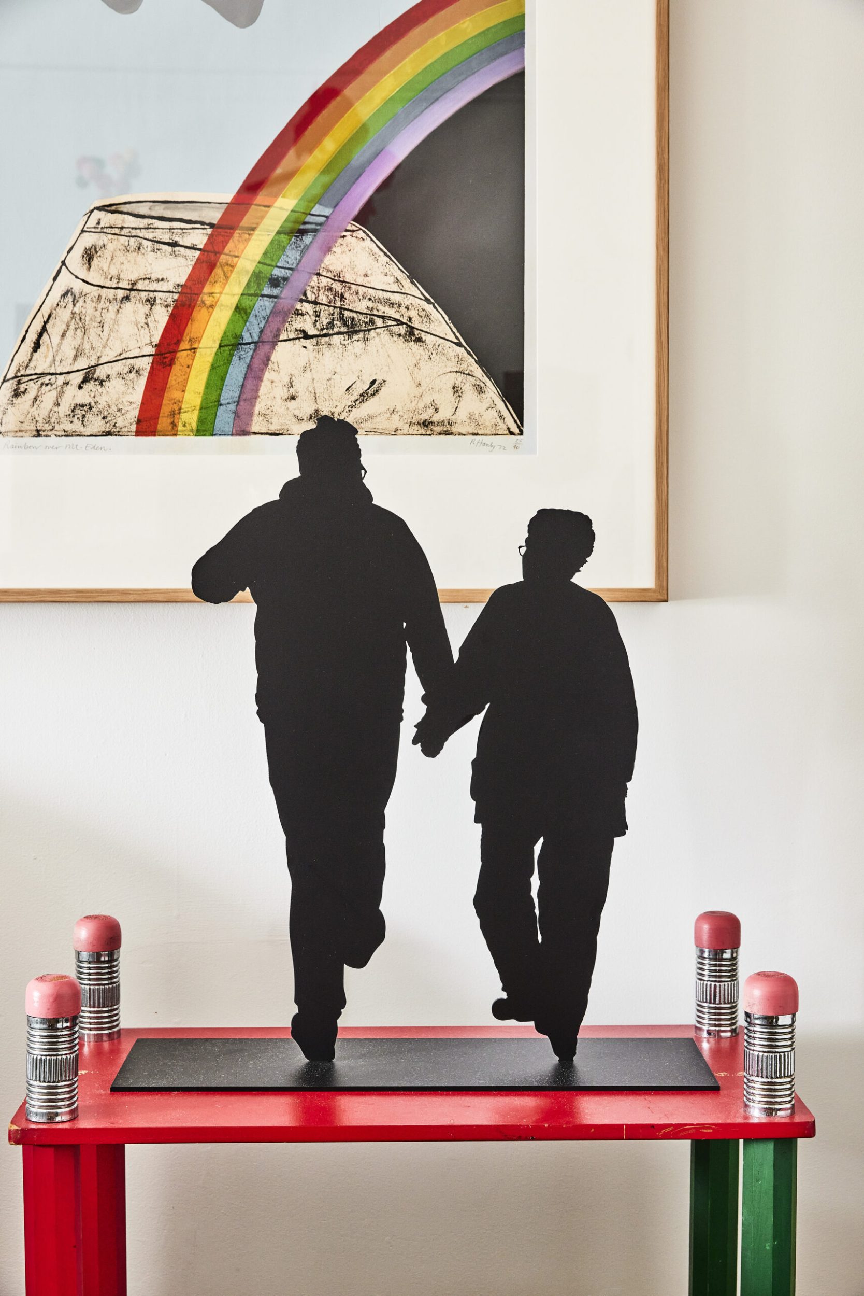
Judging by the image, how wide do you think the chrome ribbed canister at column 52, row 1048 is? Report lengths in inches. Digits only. 1.4
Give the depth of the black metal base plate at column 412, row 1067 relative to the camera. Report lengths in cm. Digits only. 134.1
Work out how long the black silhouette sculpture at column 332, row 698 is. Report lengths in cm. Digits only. 49.8
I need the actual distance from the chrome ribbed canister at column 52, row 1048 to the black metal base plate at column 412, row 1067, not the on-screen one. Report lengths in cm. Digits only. 27.9
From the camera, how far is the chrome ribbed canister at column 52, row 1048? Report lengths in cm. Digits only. 124.9
